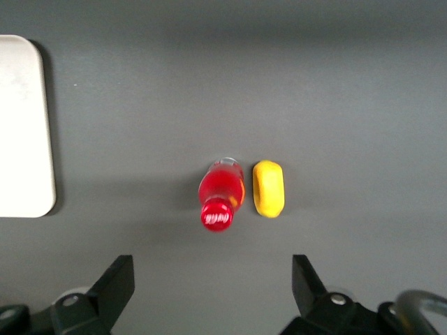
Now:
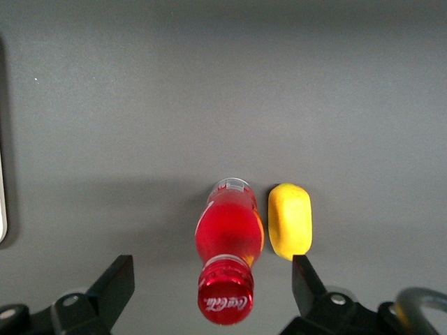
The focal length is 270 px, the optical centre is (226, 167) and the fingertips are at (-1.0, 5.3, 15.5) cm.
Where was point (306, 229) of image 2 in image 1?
[279, 193]
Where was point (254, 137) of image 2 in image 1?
[241, 126]
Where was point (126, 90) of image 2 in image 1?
[144, 92]
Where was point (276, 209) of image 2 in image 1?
[258, 179]
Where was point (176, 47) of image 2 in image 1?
[181, 58]
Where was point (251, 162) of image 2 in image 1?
[239, 145]
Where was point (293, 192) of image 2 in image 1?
[269, 166]
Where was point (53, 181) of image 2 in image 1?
[89, 163]
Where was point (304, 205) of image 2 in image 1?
[277, 176]
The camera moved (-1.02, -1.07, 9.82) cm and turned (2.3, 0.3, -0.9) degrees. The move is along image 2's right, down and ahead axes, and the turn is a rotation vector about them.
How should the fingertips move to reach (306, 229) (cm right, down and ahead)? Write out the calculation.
Match in image 1: (279, 193)
Lens distortion: small
With the camera's turn undone = (279, 193) rotated by (-2.3, -0.3, 0.9) degrees = (277, 205)
Disparity in x = 277 - 306 = -29 px
Pixels from centre = 277 - 226 = 51 px
Depth = (focal length × move right - pixels from centre × move ahead) / disparity = (270 × (-1.02) - 51 × 9.82) / (-29) = (-275.4 - 500.82) / (-29) = -776.22 / (-29) = 26.8 cm
Right of the camera = (x - centre x) × depth / focal length = (306 - 226) × 26.8 / 270 = 7.9 cm
Down from the camera = (y - centre y) × depth / focal length = (229 - 167) × 26.8 / 270 = 6.2 cm
From the fingertips = (right, down, depth) - fingertips = (7.9, 6.2, 26.8) - (-1.0, 5.3, 15.5) = (8.9, 0.9, 11.3) cm
Between the fingers? no
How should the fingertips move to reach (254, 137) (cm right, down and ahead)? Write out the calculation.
Match in image 1: (241, 126)
Lens distortion: small
With the camera's turn undone = (241, 126) rotated by (-2.3, -0.3, 0.9) degrees = (240, 137)
Disparity in x = 240 - 254 = -14 px
Pixels from centre = 240 - 226 = 14 px
Depth = (focal length × move right - pixels from centre × move ahead) / disparity = (270 × (-1.02) - 14 × 9.82) / (-14) = (-275.4 - 137.48) / (-14) = -412.88 / (-14) = 29.5 cm
Right of the camera = (x - centre x) × depth / focal length = (254 - 226) × 29.5 / 270 = 3.1 cm
Down from the camera = (y - centre y) × depth / focal length = (137 - 167) × 29.5 / 270 = -3.3 cm
From the fingertips = (right, down, depth) - fingertips = (3.1, -3.3, 29.5) - (-1.0, 5.3, 15.5) = (4.1, -8.6, 14.0) cm
Between the fingers? no
